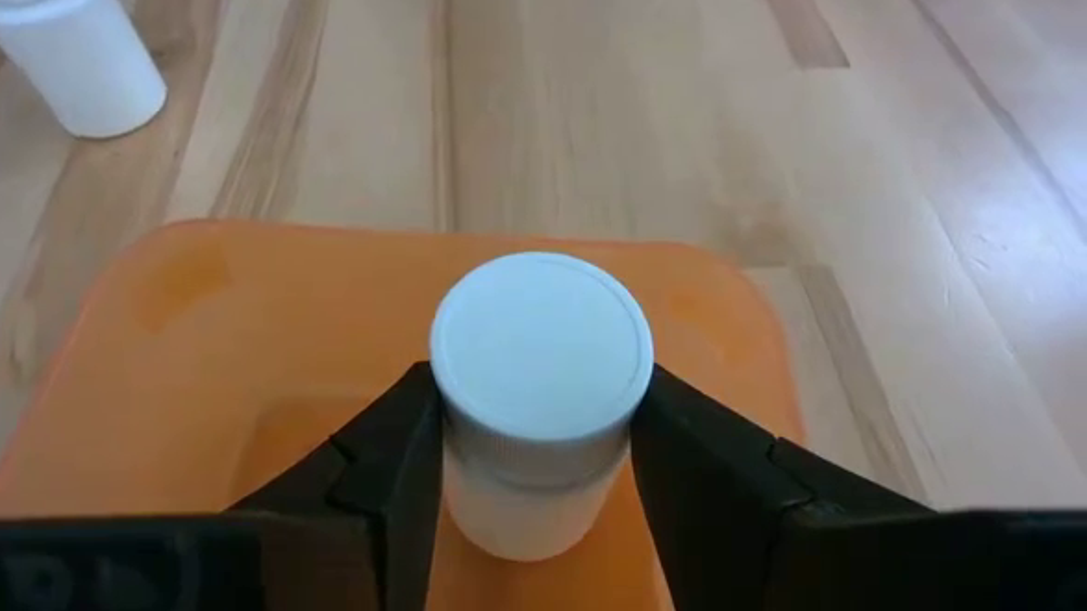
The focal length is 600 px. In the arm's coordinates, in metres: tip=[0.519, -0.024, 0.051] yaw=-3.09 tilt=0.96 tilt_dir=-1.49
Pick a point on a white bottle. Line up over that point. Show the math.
White bottle: pixel (47, 10)
Spot straight below the gripper: (547, 399)
Gap right in the picture ≈ -0.147 m
Gap up in the picture ≈ 0.131 m
Picture right, in the arm's axes = (cos(yaw), sin(yaw)) = (cos(-3.09), sin(-3.09)) = (-0.999, -0.052)
Picture up, in the arm's axes = (-sin(yaw), cos(yaw)) = (0.052, -0.999)
Move = gap right × picture right + gap up × picture up = -0.147 × (-0.999, -0.052) + 0.131 × (0.052, -0.999) = (0.154, -0.123) m
Target = tip + move = (0.519, -0.024) + (0.154, -0.123) = (0.673, -0.147) m
Length of the move = √(0.154² + (-0.123)²) = 0.197 m
Lined up before the move (within 0.02 m)? 0.197 ≥ 0.02, so no
